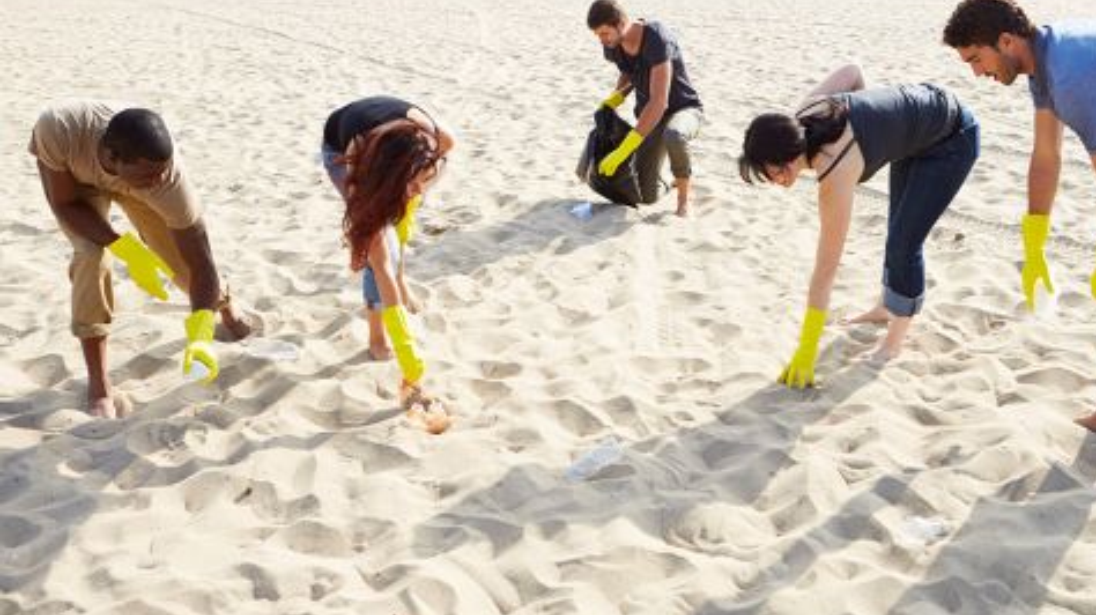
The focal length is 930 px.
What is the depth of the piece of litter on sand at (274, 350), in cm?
382.6
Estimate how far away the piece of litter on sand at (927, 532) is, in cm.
267.0
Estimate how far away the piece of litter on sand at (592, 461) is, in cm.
304.5
